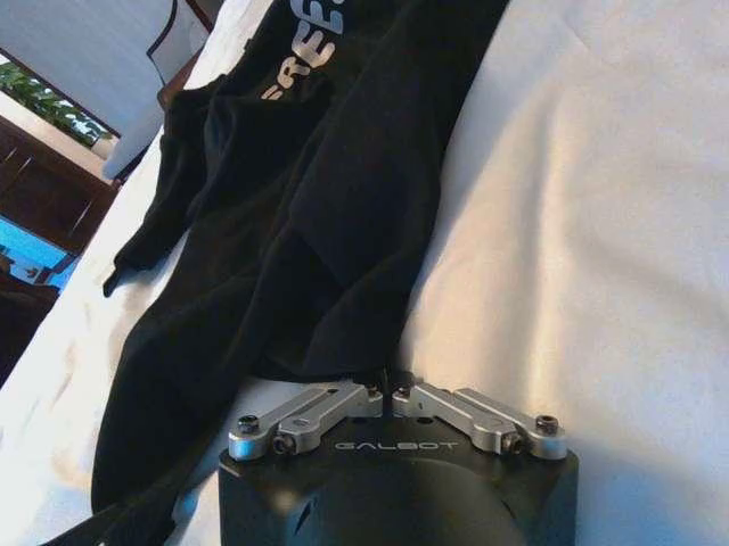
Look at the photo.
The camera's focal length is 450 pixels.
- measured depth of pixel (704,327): 5.0 inches
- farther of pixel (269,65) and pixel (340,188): Pixel (269,65)
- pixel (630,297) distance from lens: 5.7 inches
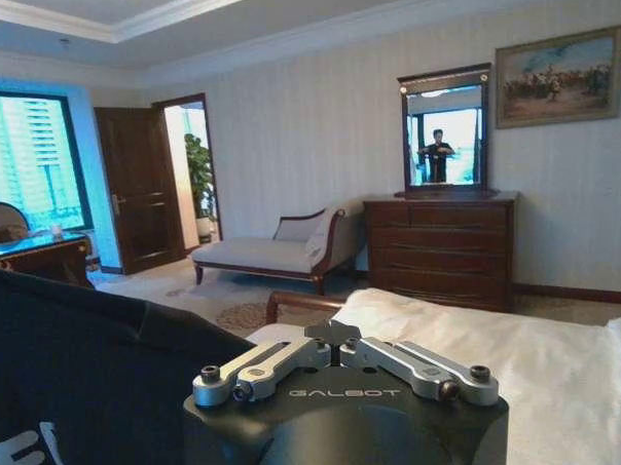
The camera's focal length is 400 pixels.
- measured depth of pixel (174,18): 132.6 inches
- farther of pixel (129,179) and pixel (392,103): Pixel (129,179)
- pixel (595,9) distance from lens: 108.6 inches
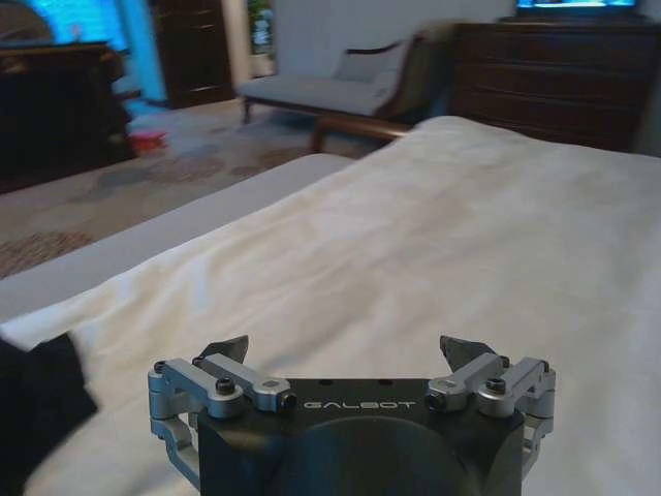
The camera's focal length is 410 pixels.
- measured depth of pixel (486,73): 102.3 inches
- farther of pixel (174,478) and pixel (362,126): Pixel (362,126)
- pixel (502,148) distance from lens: 44.0 inches
